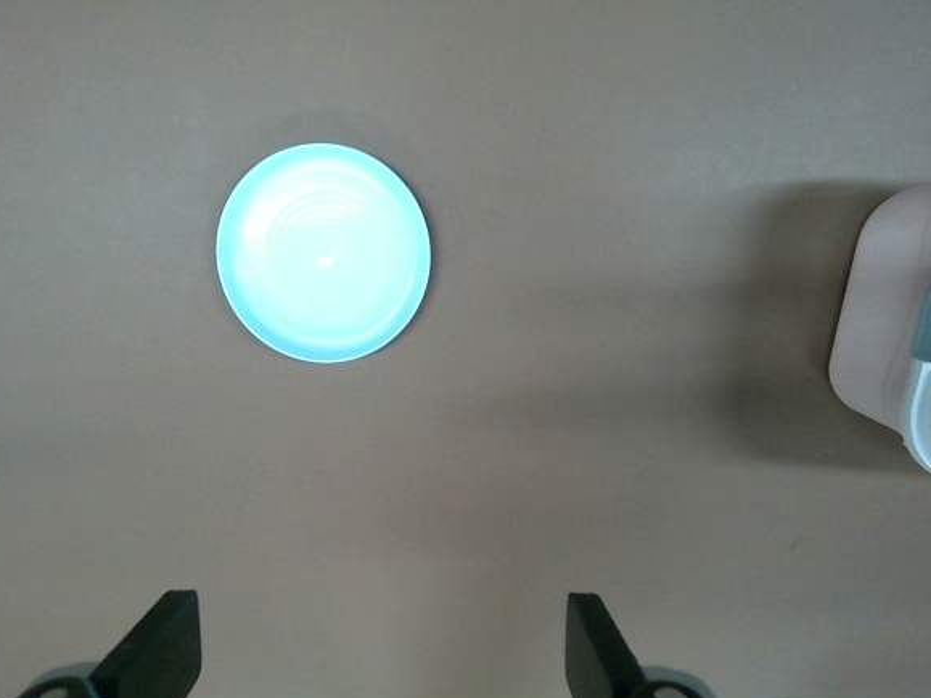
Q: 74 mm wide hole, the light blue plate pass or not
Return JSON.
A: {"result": false}
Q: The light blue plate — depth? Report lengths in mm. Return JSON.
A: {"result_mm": 543}
